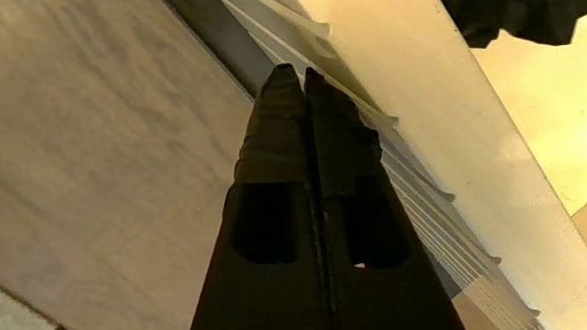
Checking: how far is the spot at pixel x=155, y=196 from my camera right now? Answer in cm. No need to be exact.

Depth: 55 cm.

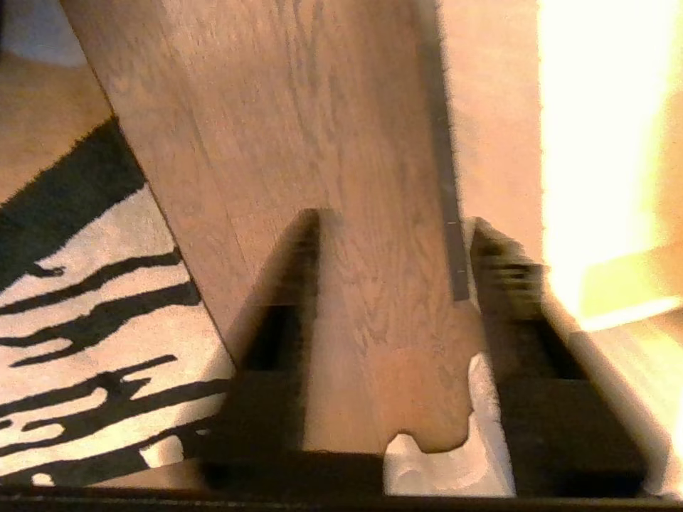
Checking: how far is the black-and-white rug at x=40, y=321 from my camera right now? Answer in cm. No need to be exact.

Depth: 69 cm.

